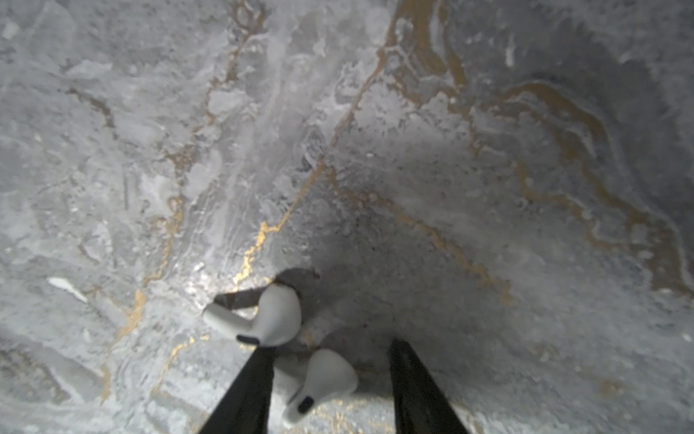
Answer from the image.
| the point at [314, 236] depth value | 0.092 m |
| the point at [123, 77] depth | 0.081 m |
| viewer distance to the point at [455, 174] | 0.088 m |
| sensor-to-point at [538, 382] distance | 0.103 m |
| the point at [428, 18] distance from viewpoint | 0.078 m |
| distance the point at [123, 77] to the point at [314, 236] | 0.074 m |
